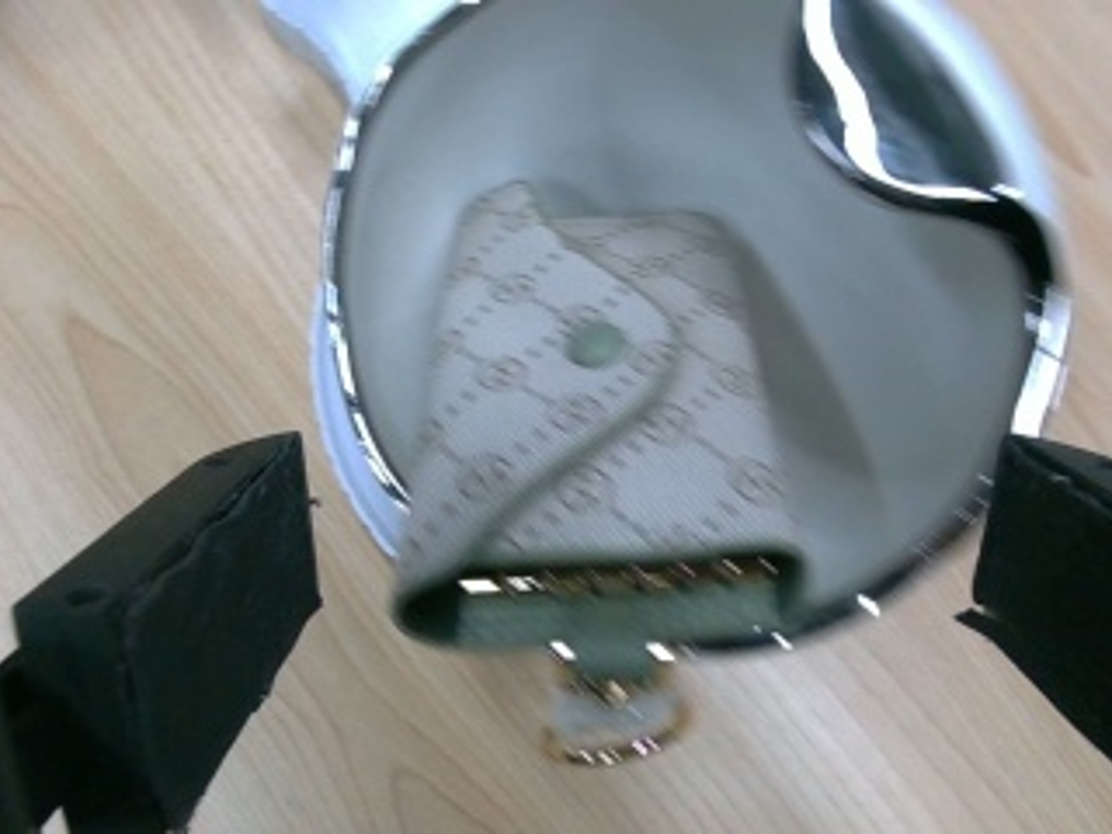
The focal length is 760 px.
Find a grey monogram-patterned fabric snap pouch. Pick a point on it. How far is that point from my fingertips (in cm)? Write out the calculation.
Where the fingertips would meet: pixel (638, 460), depth ≈ 11.2 cm
Grey monogram-patterned fabric snap pouch: pixel (602, 529), depth ≈ 11.6 cm
Forward = object depth - fingertip depth = 11.6 - 11.2 = 0.4 cm
Right of the fingertips ≈ -0.5 cm
Down from the fingertips ≈ 1.1 cm
Straight-line distance = √(forward² + right² + down²) = √(0.4² + (-0.5)² + 1.1²) = 1.3 cm
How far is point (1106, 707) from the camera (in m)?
0.074
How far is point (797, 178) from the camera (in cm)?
16.1
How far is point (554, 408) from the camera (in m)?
0.128
